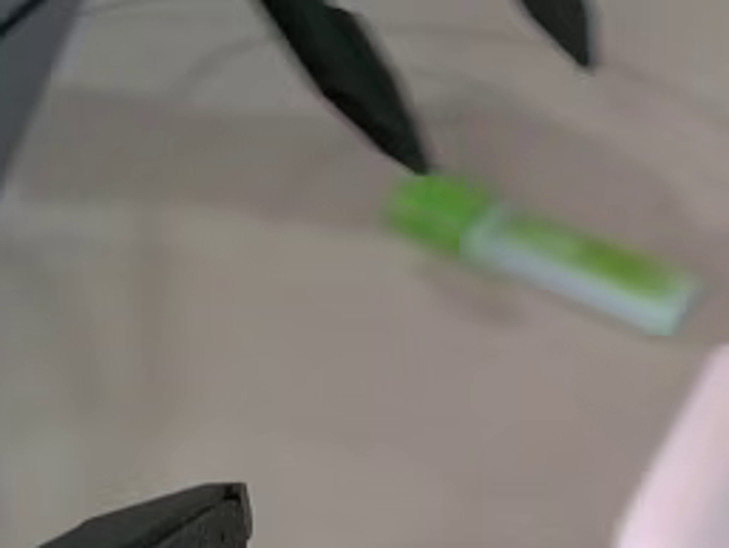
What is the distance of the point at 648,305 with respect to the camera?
337 millimetres

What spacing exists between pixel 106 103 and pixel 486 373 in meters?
0.194

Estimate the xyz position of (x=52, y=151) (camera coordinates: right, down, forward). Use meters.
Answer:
(-0.107, -0.041, 0.421)

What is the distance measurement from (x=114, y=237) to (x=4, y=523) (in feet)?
0.378

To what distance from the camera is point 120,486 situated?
30.5 cm

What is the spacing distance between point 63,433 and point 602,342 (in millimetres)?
156

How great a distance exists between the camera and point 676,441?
0.765 feet

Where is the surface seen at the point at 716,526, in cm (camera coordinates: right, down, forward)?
(7.0, 5.0, 21.5)

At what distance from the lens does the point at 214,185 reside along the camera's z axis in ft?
1.321

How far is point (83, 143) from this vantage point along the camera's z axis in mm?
424

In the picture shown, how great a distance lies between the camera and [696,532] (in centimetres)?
22.4

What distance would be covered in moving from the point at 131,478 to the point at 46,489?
0.022m

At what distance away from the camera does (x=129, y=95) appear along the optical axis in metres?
0.446

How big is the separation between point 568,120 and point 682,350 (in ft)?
0.409

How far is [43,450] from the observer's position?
31.7 centimetres

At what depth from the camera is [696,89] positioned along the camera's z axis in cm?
44.0

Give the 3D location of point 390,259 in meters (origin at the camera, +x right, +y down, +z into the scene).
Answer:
(0.009, -0.004, 0.369)

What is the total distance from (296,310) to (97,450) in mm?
73
